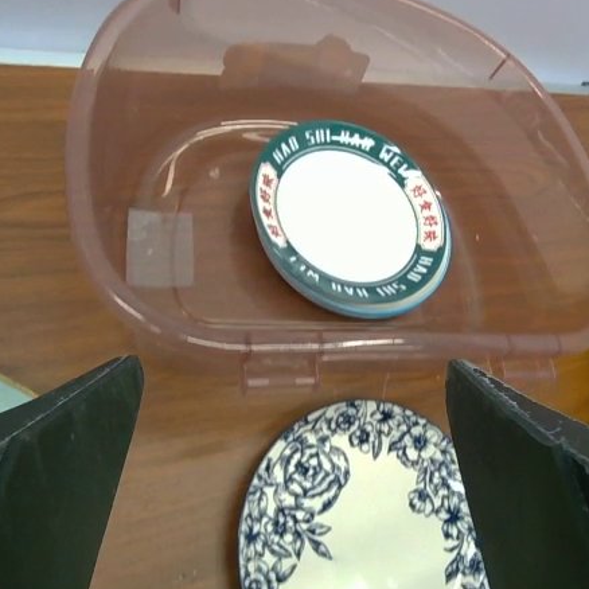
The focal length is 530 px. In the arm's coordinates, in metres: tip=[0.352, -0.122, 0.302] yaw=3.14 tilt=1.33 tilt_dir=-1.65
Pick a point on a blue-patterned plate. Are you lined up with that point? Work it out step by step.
Blue-patterned plate: pixel (355, 517)
Going straight down, the gripper lands at: (187, 484)
Offset right in the picture ≈ 0.132 m
Offset up in the picture ≈ -0.021 m
Picture right, in the arm's axes = (cos(yaw), sin(yaw)) = (cos(3.14), sin(3.14)) = (-1.000, 0.002)
Picture up, in the arm's axes = (-sin(yaw), cos(yaw)) = (-0.002, -1.000)
Move = offset right × picture right + offset up × picture up = 0.132 × (-1.000, 0.002) + (-0.021) × (-0.002, -1.000) = (-0.132, 0.021) m
Target = tip + move = (0.352, -0.122) + (-0.132, 0.021) = (0.220, -0.101) m
Length of the move = √((-0.132)² + 0.021²) = 0.134 m
Lined up (within 0.02 m)? 0.134 ≥ 0.02, so no
